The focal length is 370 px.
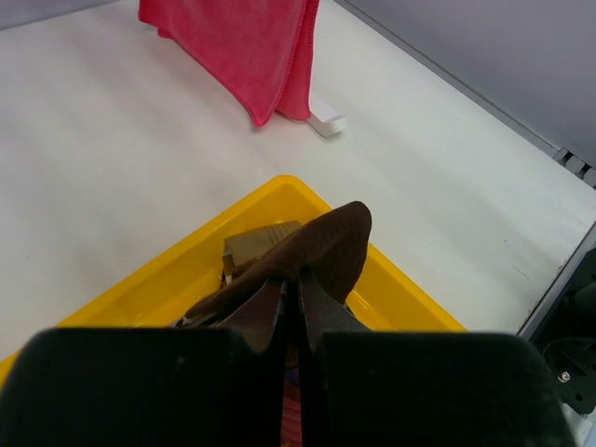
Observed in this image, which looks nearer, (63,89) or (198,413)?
(198,413)

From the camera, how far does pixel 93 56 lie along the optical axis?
18.82 inches

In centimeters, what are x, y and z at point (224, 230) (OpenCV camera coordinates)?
(-6.4, 0.4, 31.7)

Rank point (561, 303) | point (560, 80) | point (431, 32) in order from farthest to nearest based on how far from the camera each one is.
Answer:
1. point (431, 32)
2. point (560, 80)
3. point (561, 303)

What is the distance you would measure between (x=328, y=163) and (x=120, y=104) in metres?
0.262

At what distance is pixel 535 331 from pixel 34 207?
0.513 m

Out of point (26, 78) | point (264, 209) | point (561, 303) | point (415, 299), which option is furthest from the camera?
point (26, 78)

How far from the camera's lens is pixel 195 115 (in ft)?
1.480

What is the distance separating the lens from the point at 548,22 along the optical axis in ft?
1.716

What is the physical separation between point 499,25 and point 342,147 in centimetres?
35.6

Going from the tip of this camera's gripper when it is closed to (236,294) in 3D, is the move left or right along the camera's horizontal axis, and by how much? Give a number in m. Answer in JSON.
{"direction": "left", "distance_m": 0.019}

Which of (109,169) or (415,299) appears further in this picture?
(109,169)

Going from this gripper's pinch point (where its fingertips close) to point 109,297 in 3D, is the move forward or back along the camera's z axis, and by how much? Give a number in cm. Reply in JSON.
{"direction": "forward", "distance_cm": 11.5}

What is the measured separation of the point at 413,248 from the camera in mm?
399

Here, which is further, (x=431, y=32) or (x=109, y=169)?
(x=431, y=32)

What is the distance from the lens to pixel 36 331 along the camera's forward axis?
0.978 feet

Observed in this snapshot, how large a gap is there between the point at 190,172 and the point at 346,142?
0.198 metres

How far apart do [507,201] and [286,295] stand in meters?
0.441

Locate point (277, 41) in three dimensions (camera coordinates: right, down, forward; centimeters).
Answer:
(-2.2, -19.6, 38.8)

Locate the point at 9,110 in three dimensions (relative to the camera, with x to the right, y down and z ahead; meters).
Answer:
(-0.329, -0.131, 0.411)

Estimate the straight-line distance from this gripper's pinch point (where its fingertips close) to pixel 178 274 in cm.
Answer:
18.7

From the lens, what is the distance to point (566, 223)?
45.4 centimetres

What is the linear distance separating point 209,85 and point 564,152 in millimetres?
539

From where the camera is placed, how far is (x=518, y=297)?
388 millimetres

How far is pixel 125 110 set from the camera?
0.438 metres

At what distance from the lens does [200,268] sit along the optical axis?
329 mm

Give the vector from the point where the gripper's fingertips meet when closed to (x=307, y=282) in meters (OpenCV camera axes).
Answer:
(0.006, 0.000, -0.032)
